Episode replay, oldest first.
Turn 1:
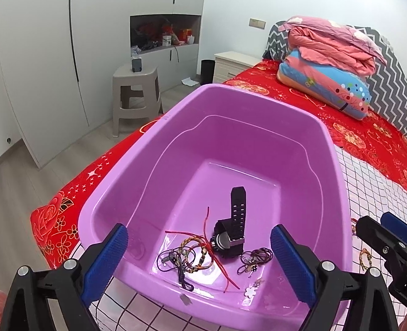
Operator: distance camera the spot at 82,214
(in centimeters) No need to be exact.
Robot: 13 centimetres
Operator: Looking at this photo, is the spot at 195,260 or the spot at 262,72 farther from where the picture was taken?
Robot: the spot at 262,72
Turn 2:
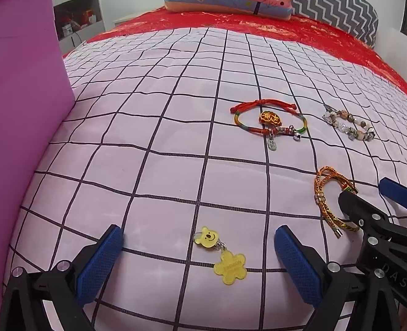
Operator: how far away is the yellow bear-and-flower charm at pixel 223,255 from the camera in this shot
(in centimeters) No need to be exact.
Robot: 10 centimetres
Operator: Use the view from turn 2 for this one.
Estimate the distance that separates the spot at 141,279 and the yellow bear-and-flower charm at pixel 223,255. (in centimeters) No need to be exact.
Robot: 5 centimetres
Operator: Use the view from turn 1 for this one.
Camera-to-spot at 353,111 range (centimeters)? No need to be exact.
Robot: 83 centimetres
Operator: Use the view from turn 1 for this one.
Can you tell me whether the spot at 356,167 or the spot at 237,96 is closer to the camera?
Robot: the spot at 237,96
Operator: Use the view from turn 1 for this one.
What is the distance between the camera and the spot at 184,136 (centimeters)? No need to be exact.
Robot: 30 centimetres
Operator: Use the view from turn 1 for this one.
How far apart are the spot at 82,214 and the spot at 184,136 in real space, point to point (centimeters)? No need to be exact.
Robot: 21 centimetres
